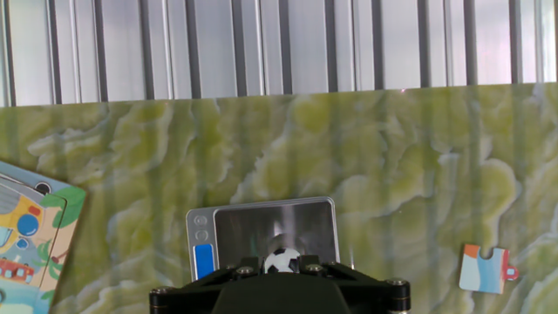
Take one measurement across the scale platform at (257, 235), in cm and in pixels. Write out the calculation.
Actual span ~ 12.7 cm
Edge pixels: (189, 245), (335, 225)
Span in pixels = sqrt((335 - 189)**2 + (245 - 225)**2) = 147 px
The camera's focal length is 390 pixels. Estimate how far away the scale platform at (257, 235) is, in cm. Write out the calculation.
Depth = focal length * actual span / span in pixels = 390 * 12.7 / 147 = 33.7 cm
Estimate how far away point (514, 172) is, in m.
0.348
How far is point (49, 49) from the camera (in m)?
0.341
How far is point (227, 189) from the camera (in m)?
0.346
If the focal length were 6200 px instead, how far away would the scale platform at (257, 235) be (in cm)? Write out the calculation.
Depth = focal length * actual span / span in pixels = 6200 * 12.7 / 147 = 535.6 cm
